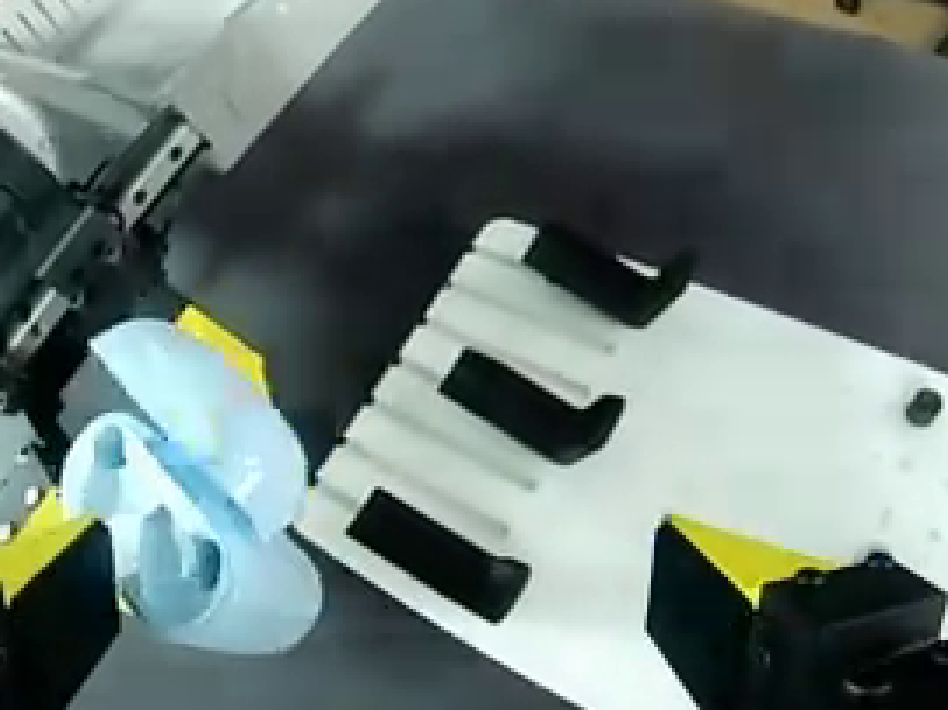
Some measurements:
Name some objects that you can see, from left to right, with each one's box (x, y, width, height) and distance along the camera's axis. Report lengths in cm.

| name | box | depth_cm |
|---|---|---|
| black plastic part | [346, 490, 186, 133] | 21.3 |
| black plastic part | [441, 350, 185, 115] | 25.7 |
| black plastic part | [525, 224, 171, 105] | 27.9 |

